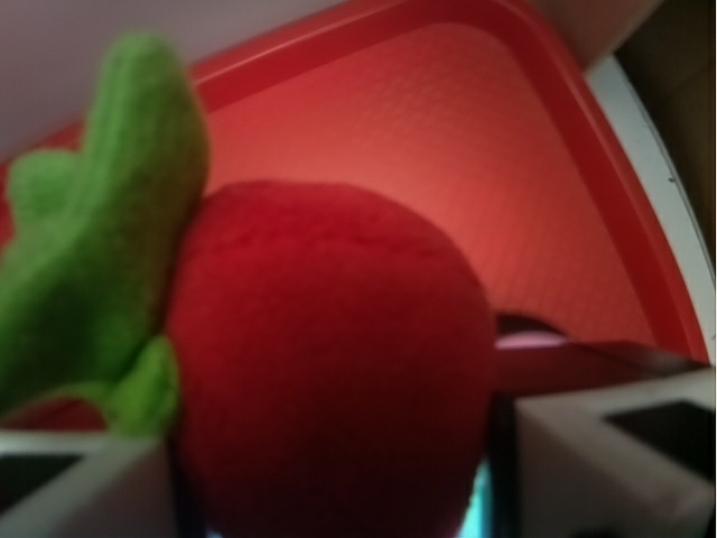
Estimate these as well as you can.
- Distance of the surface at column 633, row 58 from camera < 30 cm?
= Yes.
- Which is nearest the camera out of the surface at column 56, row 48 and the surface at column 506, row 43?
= surface at column 56, row 48
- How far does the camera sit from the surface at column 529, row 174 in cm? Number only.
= 19.1
